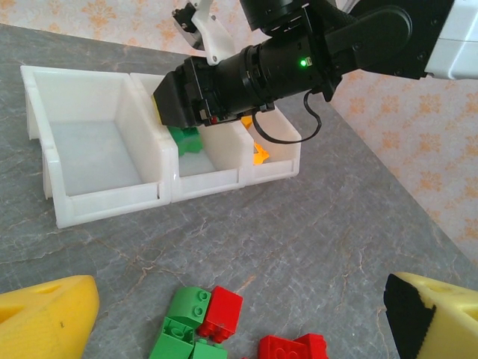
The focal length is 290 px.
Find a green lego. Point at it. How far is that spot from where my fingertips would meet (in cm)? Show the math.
Where the fingertips would meet: at (239, 289), depth ≈ 9.4 cm
Green lego: at (190, 303), depth ≈ 28.6 cm
Forward = object depth - fingertip depth = 28.6 - 9.4 = 19.2 cm
Right of the fingertips ≈ -4.5 cm
Down from the fingertips ≈ 8.5 cm
Straight-line distance = √(forward² + right² + down²) = √(19.2² + (-4.5)² + 8.5²) = 21.5 cm
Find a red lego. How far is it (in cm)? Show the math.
Position in the image: (219, 324)
Edges: (212, 340), (230, 292)
Size in the image = √((230 - 212)² + (340 - 292)²) = 51 px
True size ≈ 4.9 cm
Depth = focal length × true size / size in the image = 290 × 4.9 / 51 = 27.9 cm
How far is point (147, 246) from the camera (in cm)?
33.4
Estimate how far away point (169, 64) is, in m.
0.61
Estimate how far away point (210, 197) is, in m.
0.42
